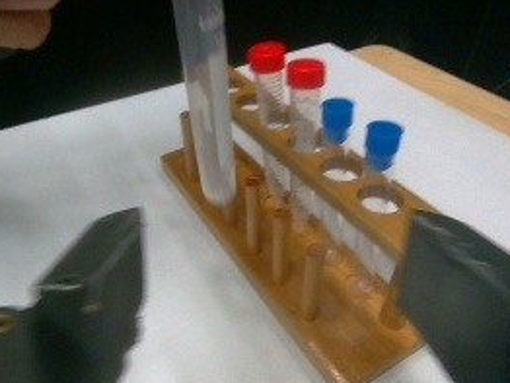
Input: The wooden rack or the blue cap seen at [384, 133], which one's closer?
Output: the blue cap
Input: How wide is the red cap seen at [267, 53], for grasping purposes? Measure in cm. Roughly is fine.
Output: 2 cm
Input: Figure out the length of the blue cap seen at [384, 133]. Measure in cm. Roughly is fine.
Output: 2 cm
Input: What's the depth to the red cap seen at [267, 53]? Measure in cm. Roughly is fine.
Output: 24 cm
